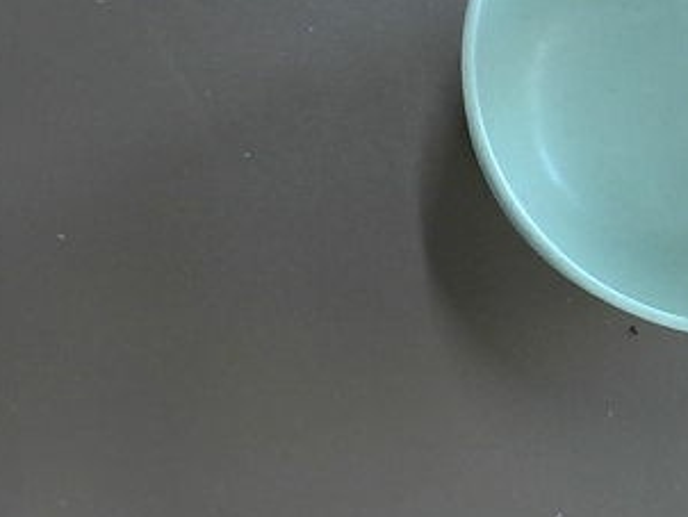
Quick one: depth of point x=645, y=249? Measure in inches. 11.9 inches.
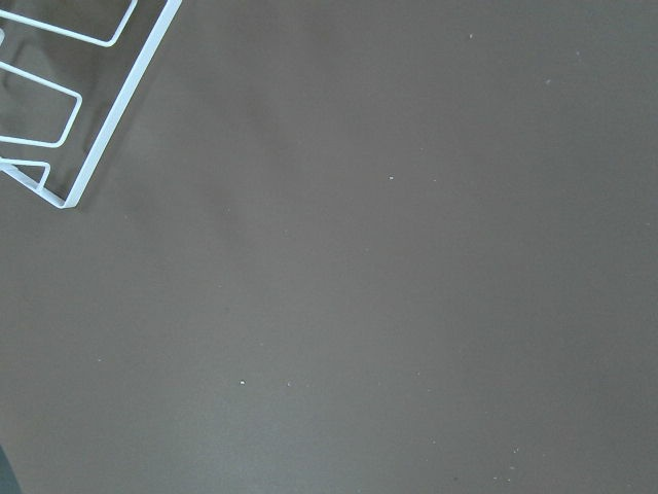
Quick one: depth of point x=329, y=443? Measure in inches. 15.2 inches.
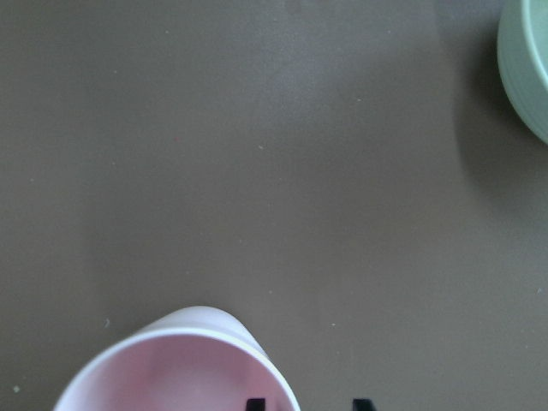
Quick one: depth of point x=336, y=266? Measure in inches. 8.1 inches.
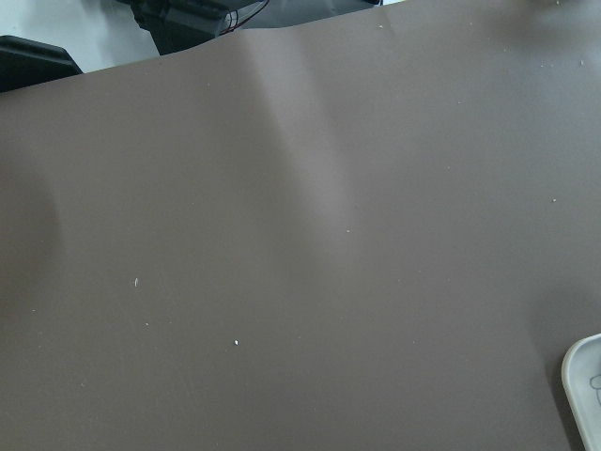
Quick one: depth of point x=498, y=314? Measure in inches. 15.5 inches.
